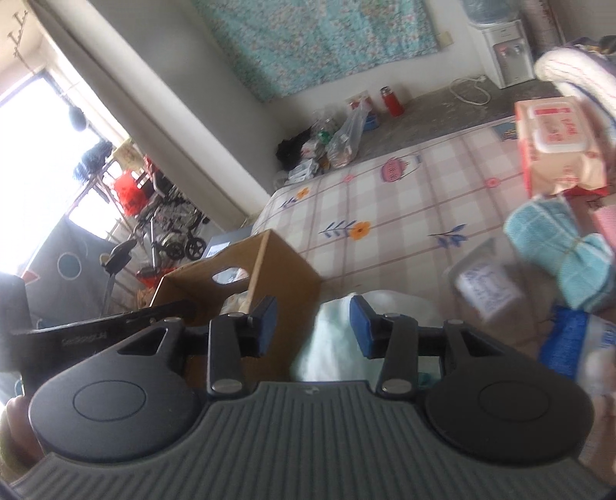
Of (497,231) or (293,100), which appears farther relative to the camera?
(293,100)

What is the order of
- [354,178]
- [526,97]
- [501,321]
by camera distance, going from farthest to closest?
[526,97], [354,178], [501,321]

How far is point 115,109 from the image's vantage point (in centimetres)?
134.3

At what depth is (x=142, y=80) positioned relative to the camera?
4.289 feet

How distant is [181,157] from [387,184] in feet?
5.29

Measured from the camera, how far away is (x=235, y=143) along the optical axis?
67.05 inches

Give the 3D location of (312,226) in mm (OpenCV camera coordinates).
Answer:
(-1, -21, 570)

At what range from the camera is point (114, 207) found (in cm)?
241.4

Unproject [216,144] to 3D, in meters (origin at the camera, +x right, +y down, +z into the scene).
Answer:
(-0.586, -0.560, 1.616)

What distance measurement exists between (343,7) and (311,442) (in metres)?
1.96

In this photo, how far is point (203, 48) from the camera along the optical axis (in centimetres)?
156.1

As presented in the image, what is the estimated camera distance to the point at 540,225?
9.53 inches

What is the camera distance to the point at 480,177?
0.38 meters

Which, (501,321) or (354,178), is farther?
(354,178)

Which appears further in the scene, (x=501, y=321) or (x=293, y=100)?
(x=293, y=100)

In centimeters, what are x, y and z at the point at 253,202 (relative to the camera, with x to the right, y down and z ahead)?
(-41.1, -23.8, 195.1)

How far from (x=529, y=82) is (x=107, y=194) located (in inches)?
137.09

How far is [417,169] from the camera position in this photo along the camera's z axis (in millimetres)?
486

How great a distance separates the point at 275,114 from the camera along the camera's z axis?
2100 mm

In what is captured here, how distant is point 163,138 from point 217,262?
1538mm

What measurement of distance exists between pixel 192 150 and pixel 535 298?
1875 millimetres

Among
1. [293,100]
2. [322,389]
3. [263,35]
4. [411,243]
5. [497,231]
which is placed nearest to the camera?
[322,389]

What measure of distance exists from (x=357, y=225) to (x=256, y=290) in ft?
0.74
